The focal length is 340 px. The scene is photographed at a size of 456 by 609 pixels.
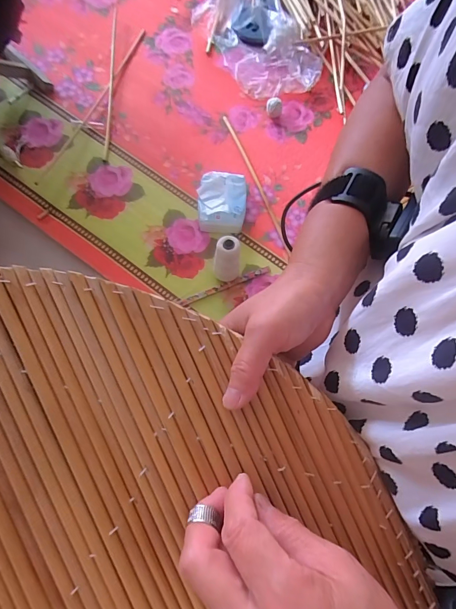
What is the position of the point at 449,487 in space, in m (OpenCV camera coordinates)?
(0.134, 0.111, 0.193)

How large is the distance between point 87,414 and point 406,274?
0.205m

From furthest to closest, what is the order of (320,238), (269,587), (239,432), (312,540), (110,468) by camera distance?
1. (320,238)
2. (239,432)
3. (110,468)
4. (312,540)
5. (269,587)

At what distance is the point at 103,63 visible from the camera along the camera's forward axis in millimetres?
1027

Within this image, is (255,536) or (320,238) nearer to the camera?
(255,536)

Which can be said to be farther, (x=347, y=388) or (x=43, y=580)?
(x=347, y=388)

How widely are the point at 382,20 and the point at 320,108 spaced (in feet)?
1.131

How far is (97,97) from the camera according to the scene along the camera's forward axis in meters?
0.986

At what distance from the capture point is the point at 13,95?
38.66 inches

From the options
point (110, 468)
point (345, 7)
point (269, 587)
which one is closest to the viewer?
point (269, 587)

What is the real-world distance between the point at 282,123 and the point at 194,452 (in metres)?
0.963

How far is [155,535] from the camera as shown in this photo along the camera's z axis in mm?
193

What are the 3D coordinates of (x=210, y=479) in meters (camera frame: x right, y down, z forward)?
(-0.011, 0.111, 0.205)

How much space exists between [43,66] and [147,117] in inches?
12.63

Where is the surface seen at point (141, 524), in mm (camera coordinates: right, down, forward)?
(-52, 133, 193)

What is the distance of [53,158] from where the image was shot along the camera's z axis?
899 mm

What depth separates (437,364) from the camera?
0.570 feet

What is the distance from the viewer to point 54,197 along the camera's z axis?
84.9cm

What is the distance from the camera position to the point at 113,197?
0.856 metres

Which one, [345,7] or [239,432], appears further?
[345,7]

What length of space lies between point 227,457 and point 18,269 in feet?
0.572

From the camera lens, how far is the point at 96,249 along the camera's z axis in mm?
806

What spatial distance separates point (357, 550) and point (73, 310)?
0.245m
